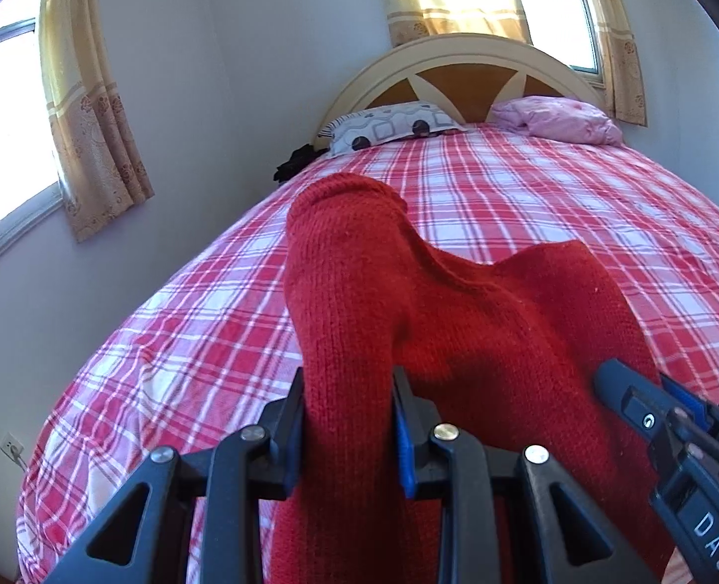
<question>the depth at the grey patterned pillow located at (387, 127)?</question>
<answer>1150 millimetres</answer>
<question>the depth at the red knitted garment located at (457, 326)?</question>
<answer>140 millimetres</answer>
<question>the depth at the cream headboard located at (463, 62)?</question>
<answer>1219 millimetres</answer>
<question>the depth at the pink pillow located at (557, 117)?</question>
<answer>914 millimetres</answer>
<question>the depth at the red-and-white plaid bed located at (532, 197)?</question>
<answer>510 millimetres</answer>
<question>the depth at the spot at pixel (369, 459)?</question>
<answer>83 millimetres</answer>
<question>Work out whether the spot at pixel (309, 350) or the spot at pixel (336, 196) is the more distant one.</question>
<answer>the spot at pixel (336, 196)</answer>
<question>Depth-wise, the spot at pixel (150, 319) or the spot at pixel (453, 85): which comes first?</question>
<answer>the spot at pixel (150, 319)</answer>
